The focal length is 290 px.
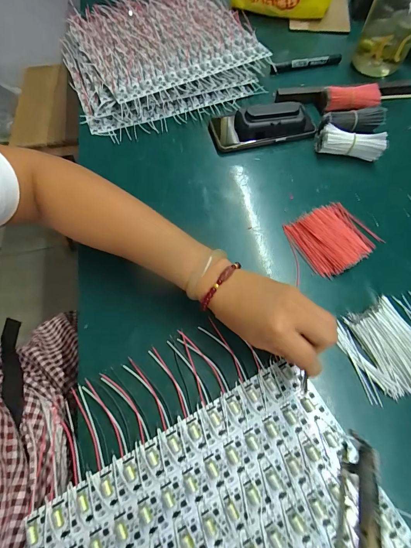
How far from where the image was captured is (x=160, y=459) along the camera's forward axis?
276 millimetres

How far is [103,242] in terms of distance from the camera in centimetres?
31.7

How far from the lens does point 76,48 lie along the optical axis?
1.765ft

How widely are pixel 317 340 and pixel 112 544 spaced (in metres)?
0.250

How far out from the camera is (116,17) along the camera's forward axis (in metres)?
0.552

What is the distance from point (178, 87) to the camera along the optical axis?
18.77 inches

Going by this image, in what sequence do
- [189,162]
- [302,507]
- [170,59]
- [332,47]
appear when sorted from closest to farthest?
1. [302,507]
2. [189,162]
3. [170,59]
4. [332,47]

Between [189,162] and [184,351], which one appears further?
[189,162]

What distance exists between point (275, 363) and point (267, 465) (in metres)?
0.095

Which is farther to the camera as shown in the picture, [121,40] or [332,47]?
[332,47]

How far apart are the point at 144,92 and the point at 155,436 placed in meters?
0.489

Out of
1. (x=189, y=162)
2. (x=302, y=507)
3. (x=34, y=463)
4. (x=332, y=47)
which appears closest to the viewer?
(x=302, y=507)

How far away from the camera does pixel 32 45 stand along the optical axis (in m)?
1.126

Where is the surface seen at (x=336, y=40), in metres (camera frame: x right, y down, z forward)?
(0.268, -0.478, 0.594)

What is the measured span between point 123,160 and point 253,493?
444mm

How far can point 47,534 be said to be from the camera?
9.91 inches

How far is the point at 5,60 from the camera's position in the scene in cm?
117.1

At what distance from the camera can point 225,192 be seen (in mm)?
420

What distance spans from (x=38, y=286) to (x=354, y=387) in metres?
1.214

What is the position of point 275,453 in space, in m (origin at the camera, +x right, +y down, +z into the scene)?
(0.068, 0.173, 0.279)

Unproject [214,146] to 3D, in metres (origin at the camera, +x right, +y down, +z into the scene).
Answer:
(0.014, -0.202, 0.460)

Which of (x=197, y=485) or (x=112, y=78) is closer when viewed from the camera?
(x=197, y=485)

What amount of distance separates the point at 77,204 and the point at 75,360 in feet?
0.820
